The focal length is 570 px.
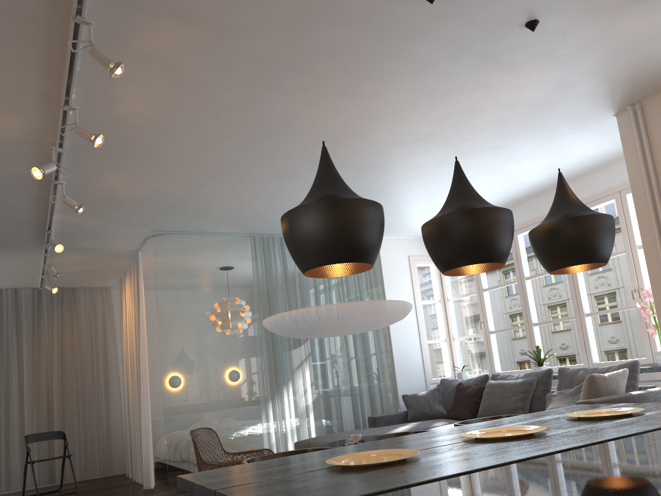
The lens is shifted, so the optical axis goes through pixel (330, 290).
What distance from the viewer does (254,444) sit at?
20.2ft

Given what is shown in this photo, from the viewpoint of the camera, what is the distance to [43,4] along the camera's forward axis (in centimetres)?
256

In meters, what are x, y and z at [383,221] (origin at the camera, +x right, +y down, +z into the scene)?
(0.21, -0.27, 2.21)

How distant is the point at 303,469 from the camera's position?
6.95 feet

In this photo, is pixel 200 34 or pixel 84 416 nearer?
pixel 200 34

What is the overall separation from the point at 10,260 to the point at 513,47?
19.3ft

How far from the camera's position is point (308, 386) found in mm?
6580

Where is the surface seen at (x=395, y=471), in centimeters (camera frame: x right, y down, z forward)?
(21, 59, 186)

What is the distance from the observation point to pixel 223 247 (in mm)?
6425

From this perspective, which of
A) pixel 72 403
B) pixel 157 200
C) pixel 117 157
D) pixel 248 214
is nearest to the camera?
pixel 117 157

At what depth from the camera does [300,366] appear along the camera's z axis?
259 inches

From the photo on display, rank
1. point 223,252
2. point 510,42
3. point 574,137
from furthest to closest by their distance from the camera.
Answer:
point 223,252 > point 574,137 > point 510,42

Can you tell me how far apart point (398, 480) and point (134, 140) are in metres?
3.20

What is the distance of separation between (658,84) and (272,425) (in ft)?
15.5

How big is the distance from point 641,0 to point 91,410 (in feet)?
26.1

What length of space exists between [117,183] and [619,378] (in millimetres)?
4284

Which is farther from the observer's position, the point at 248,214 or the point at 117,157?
the point at 248,214

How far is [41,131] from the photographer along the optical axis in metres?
3.69

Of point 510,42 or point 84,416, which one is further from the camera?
point 84,416

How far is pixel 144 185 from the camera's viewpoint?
15.8 feet

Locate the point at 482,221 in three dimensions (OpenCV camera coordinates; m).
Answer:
(0.64, -0.29, 2.40)

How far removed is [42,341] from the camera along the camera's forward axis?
26.4 feet

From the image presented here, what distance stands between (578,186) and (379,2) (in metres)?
3.86
